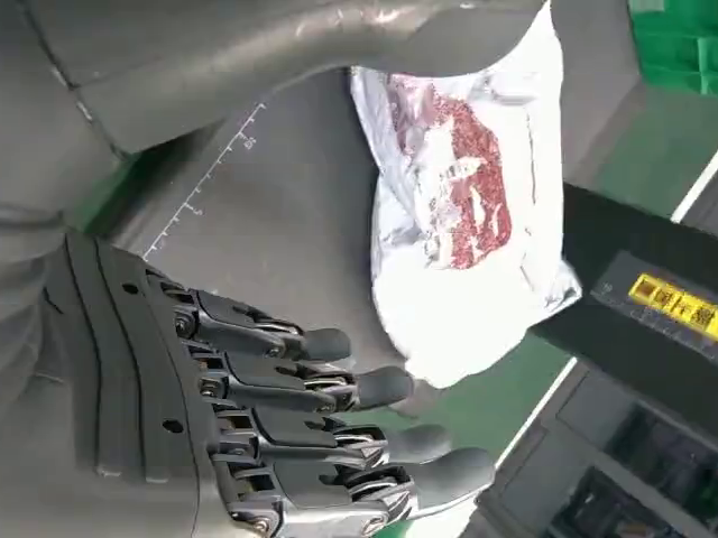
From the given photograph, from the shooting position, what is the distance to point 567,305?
0.437 metres

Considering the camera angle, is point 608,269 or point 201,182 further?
point 608,269

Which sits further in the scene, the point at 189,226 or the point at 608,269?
the point at 608,269

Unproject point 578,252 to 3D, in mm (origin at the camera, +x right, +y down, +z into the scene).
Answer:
(212, -16, 455)

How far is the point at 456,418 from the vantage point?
2.124 ft

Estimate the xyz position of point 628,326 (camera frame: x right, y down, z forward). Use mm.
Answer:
(232, 50, 402)

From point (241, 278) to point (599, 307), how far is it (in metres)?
0.310

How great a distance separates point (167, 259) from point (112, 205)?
1.72 inches

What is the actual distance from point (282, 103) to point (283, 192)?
55 millimetres

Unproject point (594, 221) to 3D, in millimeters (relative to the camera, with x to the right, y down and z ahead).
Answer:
(229, -47, 458)

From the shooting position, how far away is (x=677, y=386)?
0.363 meters

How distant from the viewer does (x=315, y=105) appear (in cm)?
30.3

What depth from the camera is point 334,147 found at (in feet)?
1.062

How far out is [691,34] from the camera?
1.424 ft

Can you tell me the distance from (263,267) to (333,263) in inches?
2.24

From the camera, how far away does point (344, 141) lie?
1.071ft

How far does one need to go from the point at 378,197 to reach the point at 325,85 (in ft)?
0.287

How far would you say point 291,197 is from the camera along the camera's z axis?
12.70 inches

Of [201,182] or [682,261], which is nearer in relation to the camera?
[201,182]

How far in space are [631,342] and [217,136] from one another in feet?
1.177

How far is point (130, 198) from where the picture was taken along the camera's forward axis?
268 mm
